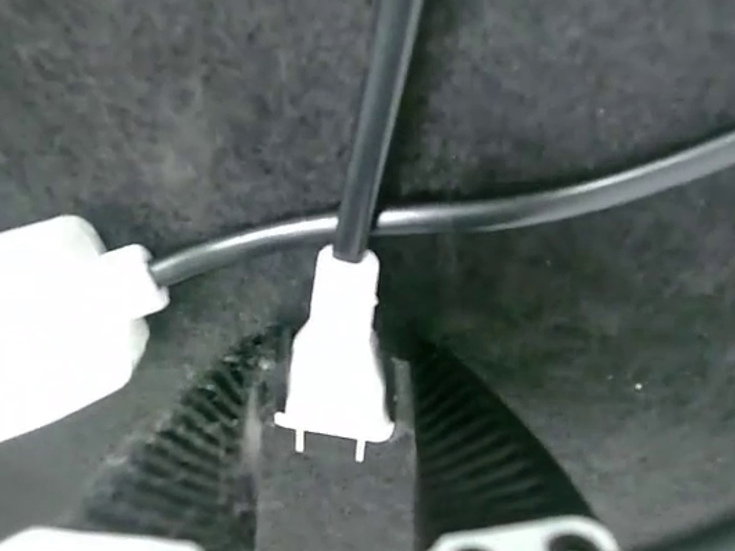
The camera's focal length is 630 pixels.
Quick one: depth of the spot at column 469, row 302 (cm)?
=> 11.8 cm
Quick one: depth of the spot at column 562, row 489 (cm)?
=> 8.8 cm
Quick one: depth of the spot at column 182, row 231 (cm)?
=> 11.4 cm
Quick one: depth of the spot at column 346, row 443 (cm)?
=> 14.8 cm
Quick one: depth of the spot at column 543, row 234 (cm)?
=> 10.7 cm
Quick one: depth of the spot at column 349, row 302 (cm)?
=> 10.8 cm
